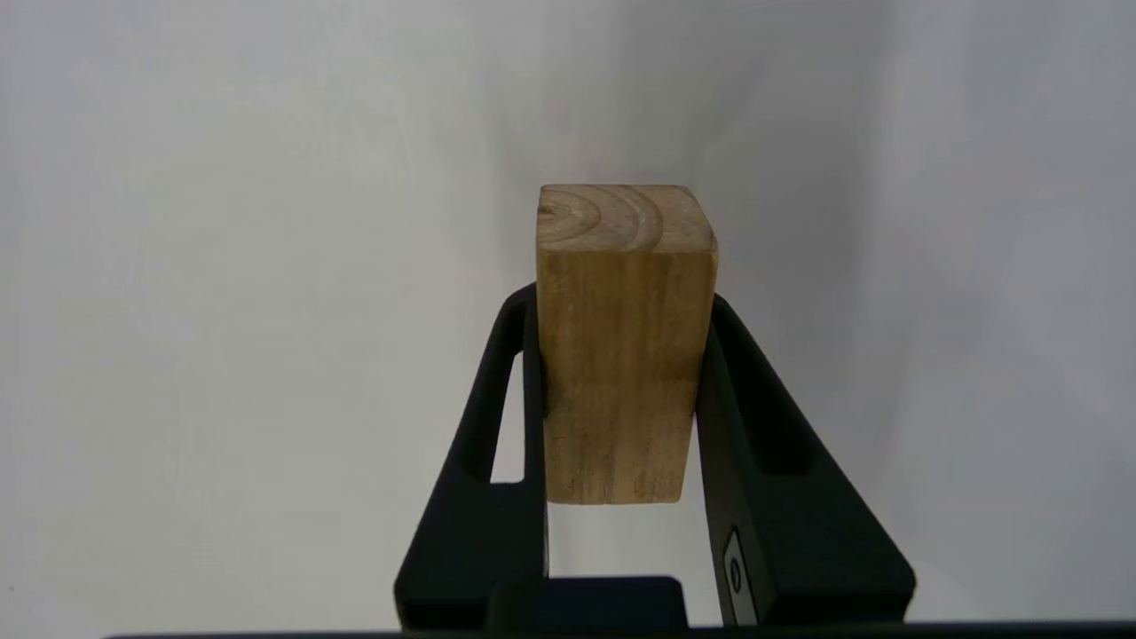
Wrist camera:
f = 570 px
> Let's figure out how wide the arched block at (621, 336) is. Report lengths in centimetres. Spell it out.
Three centimetres.
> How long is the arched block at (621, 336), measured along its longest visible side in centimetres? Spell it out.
Seven centimetres.
